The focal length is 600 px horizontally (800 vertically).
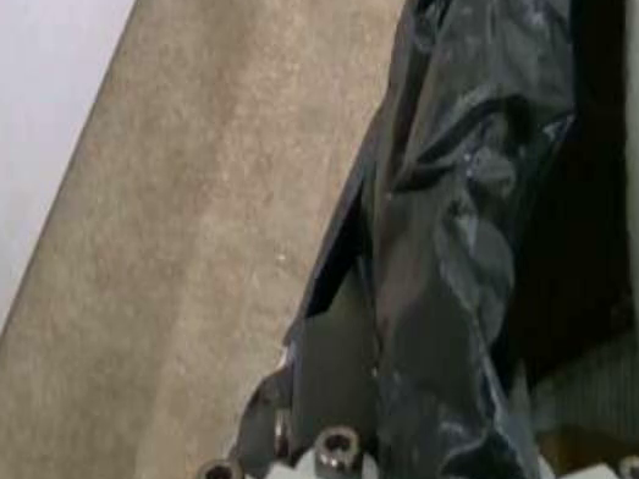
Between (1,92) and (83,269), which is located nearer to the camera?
(1,92)

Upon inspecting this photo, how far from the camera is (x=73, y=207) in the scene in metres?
0.579

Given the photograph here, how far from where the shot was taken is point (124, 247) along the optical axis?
1.866 ft

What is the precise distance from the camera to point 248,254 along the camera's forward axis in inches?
22.95

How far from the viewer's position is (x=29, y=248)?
0.530 metres

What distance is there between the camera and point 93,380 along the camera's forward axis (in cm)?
50.9

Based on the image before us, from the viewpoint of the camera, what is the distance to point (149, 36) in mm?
696

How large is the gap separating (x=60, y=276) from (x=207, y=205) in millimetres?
144

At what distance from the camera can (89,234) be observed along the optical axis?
570 mm

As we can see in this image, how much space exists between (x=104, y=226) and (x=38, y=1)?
0.532 ft

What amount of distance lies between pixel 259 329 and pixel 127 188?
6.80 inches

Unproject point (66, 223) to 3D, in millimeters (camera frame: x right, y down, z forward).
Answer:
(-237, -11, 572)

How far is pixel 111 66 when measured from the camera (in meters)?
0.659

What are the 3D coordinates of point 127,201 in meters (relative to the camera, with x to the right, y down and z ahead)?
(-0.185, -0.027, 0.591)

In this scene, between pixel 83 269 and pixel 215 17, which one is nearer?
pixel 83 269

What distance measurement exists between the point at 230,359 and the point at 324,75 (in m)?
0.302

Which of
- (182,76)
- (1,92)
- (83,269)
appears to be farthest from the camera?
(182,76)

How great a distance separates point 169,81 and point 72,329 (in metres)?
0.240

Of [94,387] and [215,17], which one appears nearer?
[94,387]

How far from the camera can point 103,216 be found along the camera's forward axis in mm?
580

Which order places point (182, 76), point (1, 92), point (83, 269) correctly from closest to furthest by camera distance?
point (1, 92)
point (83, 269)
point (182, 76)

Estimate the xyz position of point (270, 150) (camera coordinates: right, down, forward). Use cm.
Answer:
(-5.1, -6.9, 64.5)

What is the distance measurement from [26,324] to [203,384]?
15.9cm
